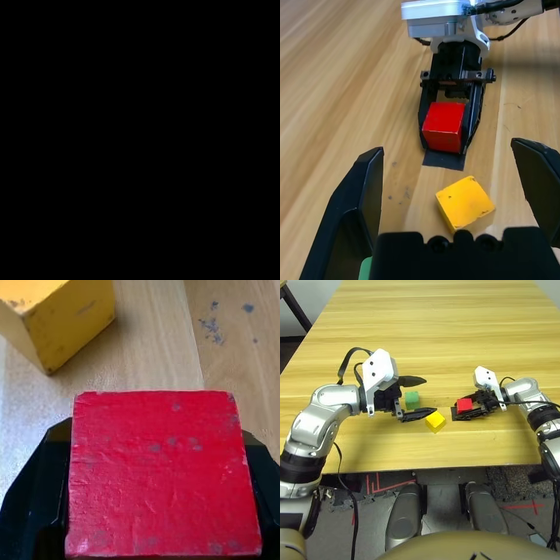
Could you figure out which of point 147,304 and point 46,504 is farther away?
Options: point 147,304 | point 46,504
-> point 147,304
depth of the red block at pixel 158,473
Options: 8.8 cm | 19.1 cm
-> 8.8 cm
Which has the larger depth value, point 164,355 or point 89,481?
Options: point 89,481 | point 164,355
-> point 164,355
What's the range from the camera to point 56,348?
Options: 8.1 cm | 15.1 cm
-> 15.1 cm
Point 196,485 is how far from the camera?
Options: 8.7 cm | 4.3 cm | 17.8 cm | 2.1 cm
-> 8.7 cm
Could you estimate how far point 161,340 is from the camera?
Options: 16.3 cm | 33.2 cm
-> 16.3 cm
